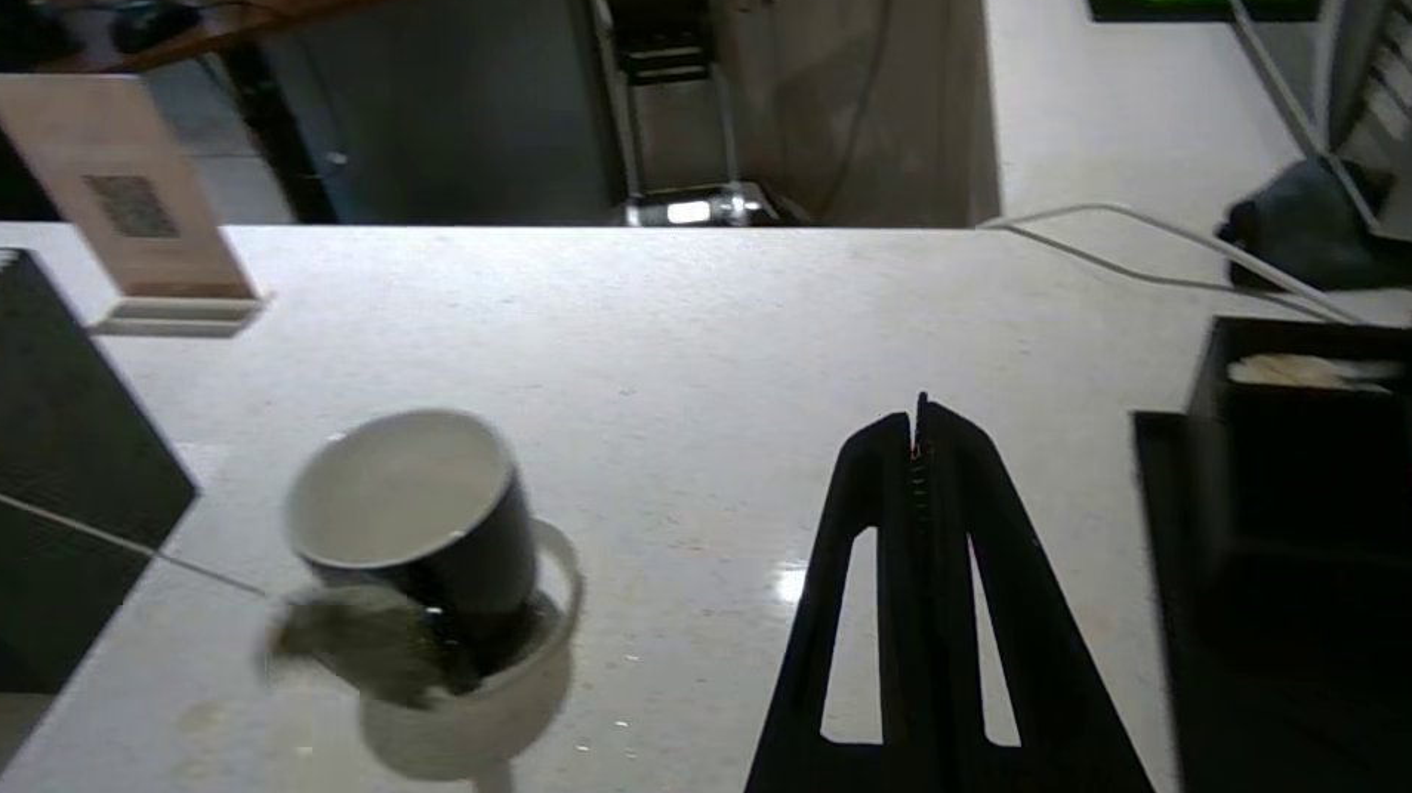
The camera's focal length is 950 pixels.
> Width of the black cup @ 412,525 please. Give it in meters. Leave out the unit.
0.100
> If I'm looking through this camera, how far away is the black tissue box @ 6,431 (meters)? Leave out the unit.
0.408
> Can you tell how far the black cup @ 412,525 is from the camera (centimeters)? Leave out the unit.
36.7
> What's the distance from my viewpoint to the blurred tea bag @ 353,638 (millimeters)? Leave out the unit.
380
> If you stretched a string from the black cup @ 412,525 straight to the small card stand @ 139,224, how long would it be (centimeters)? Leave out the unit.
41.4
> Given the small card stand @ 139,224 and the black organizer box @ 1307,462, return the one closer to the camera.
black organizer box
